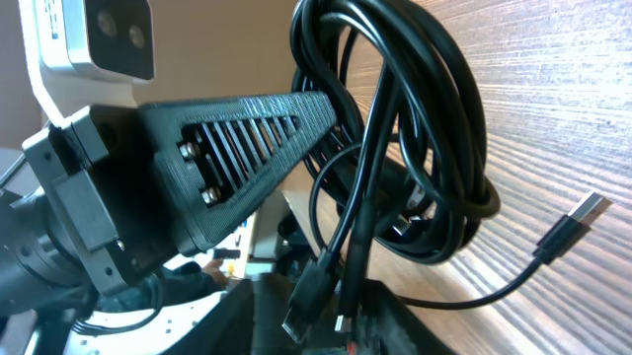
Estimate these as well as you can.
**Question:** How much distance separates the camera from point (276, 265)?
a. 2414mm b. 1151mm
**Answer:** a.

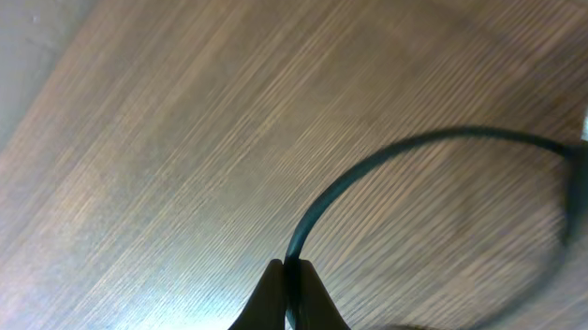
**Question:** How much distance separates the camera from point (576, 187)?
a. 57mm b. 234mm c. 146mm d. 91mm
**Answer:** c.

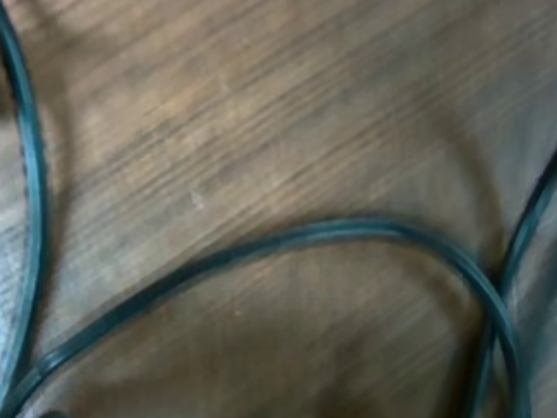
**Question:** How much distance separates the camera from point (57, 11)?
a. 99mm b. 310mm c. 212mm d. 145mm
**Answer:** a.

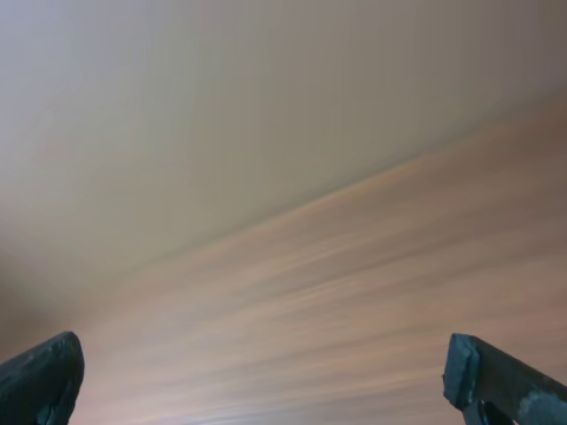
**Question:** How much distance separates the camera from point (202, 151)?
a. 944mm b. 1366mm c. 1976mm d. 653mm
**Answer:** d.

